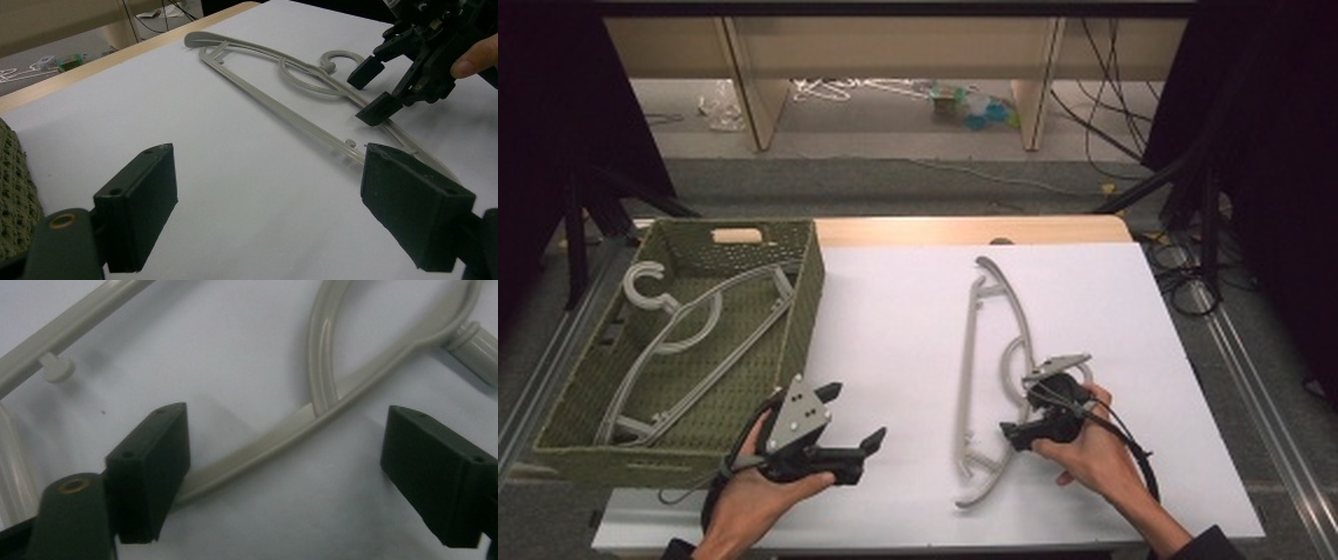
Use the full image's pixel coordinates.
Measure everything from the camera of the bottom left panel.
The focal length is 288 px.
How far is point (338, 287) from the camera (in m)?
0.117
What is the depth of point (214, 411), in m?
0.111
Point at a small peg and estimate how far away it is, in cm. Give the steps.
Pixel: (54, 366)
Opposite edges: (44, 367), (74, 367)
Size in pixels = 74 - 44 = 30 px
Real size ≈ 1.1 cm
Distance = focal length × real size / size in pixels = 288 × 1.1 / 30 = 10.6 cm
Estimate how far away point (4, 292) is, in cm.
12.9
